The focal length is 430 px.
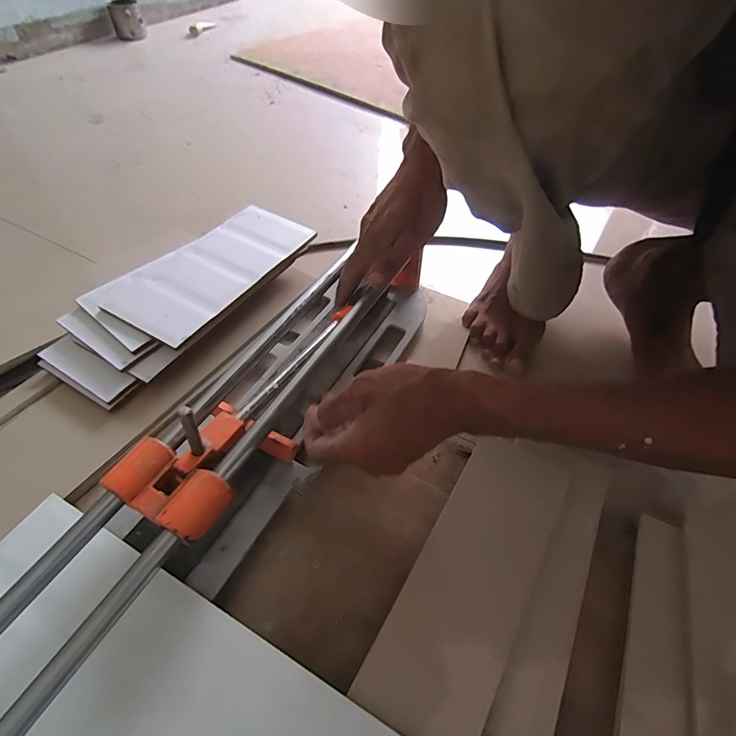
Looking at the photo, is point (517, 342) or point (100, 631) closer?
point (100, 631)

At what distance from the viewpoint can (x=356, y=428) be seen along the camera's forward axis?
1.070 ft

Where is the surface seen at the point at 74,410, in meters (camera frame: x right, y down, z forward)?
(-0.307, 0.045, 0.450)

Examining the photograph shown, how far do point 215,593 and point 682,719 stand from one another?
0.35 metres

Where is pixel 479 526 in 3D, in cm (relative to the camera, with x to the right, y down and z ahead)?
(9.6, 13.7, 37.2)

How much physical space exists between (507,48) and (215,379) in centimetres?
41.0

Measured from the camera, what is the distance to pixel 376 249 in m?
0.44

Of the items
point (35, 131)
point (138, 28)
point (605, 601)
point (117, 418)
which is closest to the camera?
point (605, 601)

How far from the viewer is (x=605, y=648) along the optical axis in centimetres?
33.2

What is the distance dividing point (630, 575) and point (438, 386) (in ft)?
0.78

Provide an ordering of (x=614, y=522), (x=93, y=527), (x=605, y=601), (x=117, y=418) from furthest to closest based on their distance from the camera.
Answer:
(x=117, y=418)
(x=614, y=522)
(x=605, y=601)
(x=93, y=527)

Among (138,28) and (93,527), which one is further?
(138,28)

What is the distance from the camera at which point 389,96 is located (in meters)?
1.04

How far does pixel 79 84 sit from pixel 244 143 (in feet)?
1.78

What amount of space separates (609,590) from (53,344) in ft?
1.91

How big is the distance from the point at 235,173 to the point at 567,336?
26.68 inches

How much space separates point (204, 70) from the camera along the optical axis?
113.1 centimetres

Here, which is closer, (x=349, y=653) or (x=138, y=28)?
(x=349, y=653)

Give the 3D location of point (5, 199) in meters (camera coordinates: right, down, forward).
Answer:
(-0.652, -0.302, 0.775)

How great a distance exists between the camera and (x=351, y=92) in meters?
1.07

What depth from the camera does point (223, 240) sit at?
1.773 ft

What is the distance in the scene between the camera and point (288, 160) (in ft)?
2.93

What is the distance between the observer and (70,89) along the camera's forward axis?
1041 millimetres
